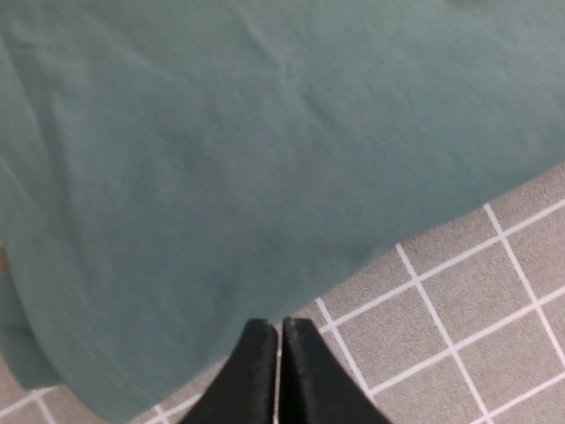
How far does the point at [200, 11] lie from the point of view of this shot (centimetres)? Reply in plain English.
Along the camera's viewing axis, the point at [200, 11] is 26.5 cm out.
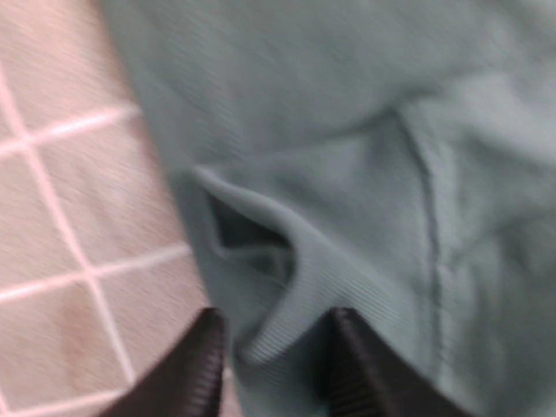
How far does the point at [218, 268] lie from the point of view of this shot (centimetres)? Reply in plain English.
Along the camera's viewing axis, the point at [218, 268] is 14.2 cm out.
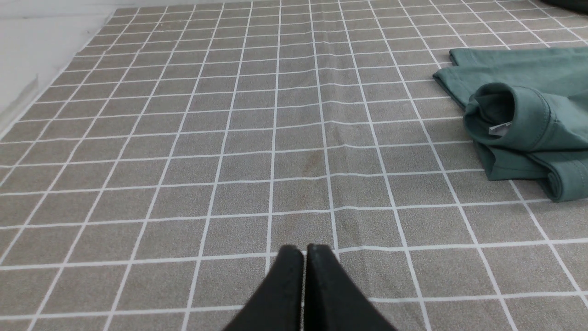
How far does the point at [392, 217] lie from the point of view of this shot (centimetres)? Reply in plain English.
Along the camera's viewing axis, the point at [392, 217] is 30.7 cm out.
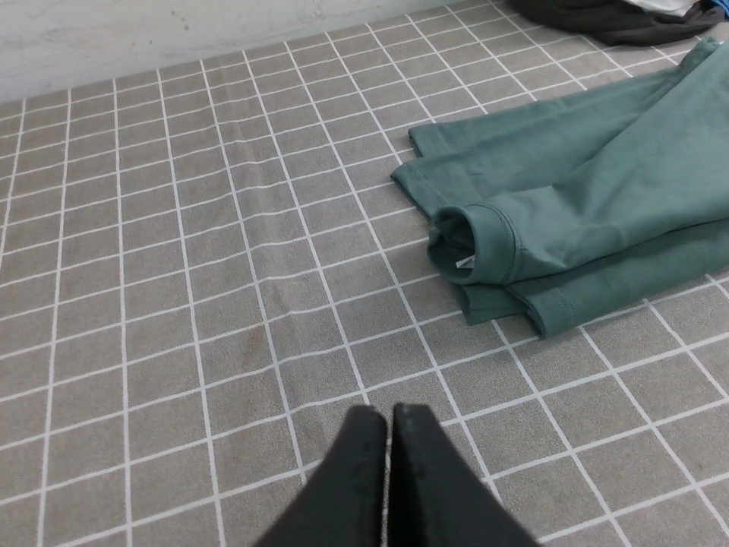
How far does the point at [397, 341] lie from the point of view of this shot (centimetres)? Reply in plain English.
Along the camera's viewing axis, the point at [397, 341] is 43.9 cm out.
